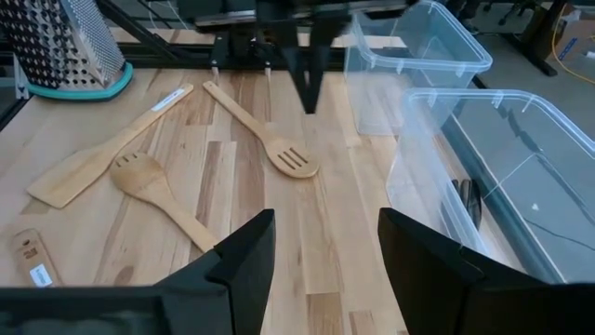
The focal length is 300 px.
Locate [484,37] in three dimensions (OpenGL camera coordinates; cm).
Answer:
(187.1, 134.9, -308.2)

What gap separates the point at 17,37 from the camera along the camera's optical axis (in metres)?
0.45

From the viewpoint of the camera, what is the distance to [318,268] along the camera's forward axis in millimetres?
356

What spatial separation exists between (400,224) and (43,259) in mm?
406

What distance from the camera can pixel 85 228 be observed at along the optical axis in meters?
0.36

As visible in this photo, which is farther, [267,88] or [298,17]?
[267,88]

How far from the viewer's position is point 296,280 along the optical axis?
13.55 inches

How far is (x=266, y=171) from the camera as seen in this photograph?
17.84 inches

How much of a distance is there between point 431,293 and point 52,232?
442 mm

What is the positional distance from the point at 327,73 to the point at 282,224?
1.298 feet

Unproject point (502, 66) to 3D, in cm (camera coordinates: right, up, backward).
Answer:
(176.7, 90.6, -265.4)

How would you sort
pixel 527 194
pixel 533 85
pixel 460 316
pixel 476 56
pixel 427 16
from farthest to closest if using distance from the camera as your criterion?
pixel 533 85 > pixel 427 16 > pixel 476 56 > pixel 527 194 > pixel 460 316

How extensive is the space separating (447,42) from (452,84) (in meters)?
0.12

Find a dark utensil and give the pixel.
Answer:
(469,201)

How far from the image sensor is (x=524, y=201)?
15.74 inches

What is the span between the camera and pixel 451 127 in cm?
52.8

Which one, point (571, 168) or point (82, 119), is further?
point (82, 119)

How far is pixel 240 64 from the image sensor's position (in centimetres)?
62.5
